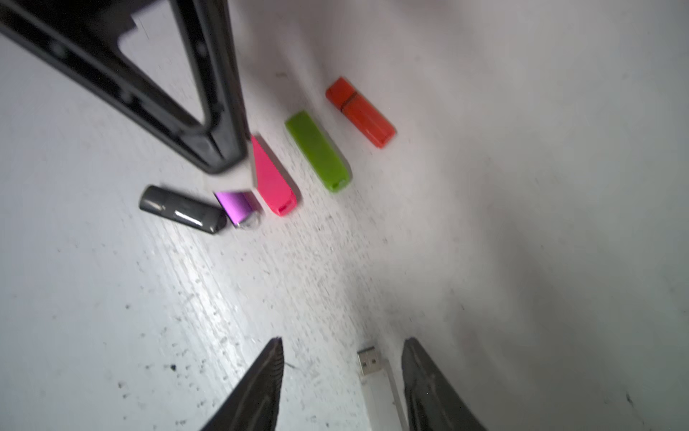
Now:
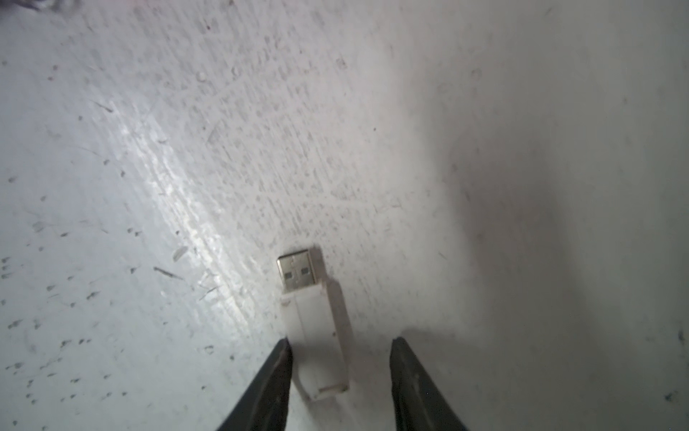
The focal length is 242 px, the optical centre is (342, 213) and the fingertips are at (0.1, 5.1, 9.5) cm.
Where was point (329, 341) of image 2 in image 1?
[390, 409]
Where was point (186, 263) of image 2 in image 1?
[302, 359]
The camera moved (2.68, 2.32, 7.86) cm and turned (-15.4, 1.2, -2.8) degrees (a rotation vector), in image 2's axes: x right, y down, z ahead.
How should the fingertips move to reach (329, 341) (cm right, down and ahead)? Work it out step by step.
Same point in image 1: (390, 409)
Lens distortion: small
Corrected for the turn = (390, 409) rotated by (15.4, -1.2, 2.8) degrees = (371, 320)
Disparity in x = 371 - 329 = 42 px
Pixels from centre = 371 - 342 = 29 px
Depth = (focal length × move right - pixels from centre × move ahead) / disparity = (242 × 2.68 - 29 × 7.86) / 42 = (648.56 - 227.94) / 42 = 420.62 / 42 = 10.0 cm
Right of the camera ≈ -0.5 cm
Down from the camera ≈ 4.9 cm
From the fingertips = (right, down, depth) - fingertips = (-0.5, 4.9, 10.0) - (0.1, 5.1, 9.5) = (-0.6, -0.2, 0.5) cm
Would the fingertips close on that exact spot? yes
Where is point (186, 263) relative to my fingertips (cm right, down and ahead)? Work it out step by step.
Same point in image 1: (302, 359)
Lens distortion: small
Corrected for the turn = (302, 359) rotated by (15.4, -1.2, 2.8) degrees = (297, 279)
Disparity in x = 297 - 186 = 111 px
Pixels from centre = 297 - 342 = -45 px
Depth = (focal length × move right - pixels from centre × move ahead) / disparity = (242 × 2.68 - (-45) × 7.86) / 111 = (648.56 - (-353.7)) / 111 = 1002.26 / 111 = 9.0 cm
Right of the camera ≈ -5.8 cm
Down from the camera ≈ 1.7 cm
From the fingertips = (right, down, depth) - fingertips = (-5.8, 1.7, 9.0) - (0.1, 5.1, 9.5) = (-5.9, -3.4, -0.5) cm
Would the fingertips close on that exact spot? no
